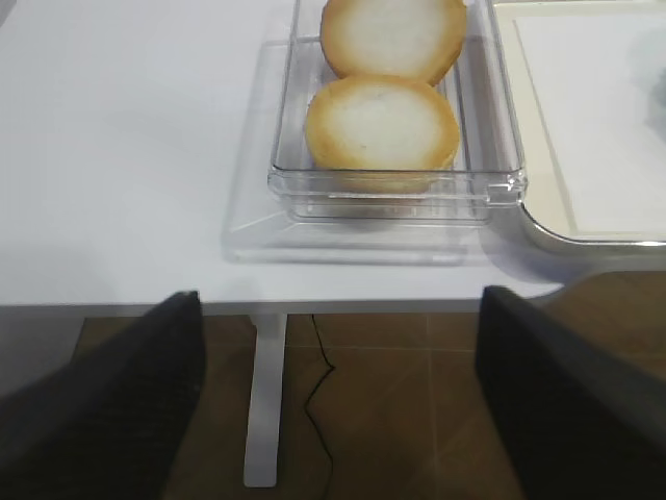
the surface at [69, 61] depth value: 41.0 centimetres
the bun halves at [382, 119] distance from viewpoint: 30.9 centimetres
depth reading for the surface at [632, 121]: 34.3 centimetres
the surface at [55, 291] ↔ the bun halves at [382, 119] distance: 21.5 centimetres
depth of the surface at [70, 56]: 41.4 centimetres
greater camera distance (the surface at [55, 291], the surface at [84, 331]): the surface at [84, 331]
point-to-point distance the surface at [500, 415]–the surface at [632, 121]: 30.6 centimetres
